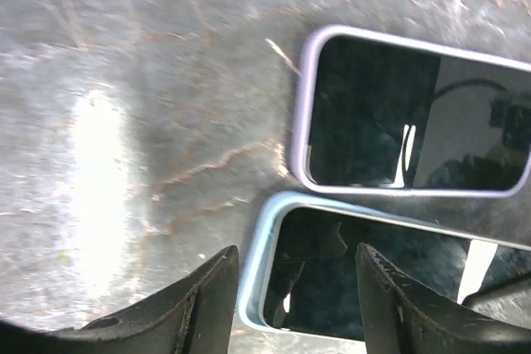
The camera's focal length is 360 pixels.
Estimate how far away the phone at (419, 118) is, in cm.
17.8
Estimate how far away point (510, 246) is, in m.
0.19
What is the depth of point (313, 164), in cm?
17.4
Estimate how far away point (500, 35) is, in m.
0.20
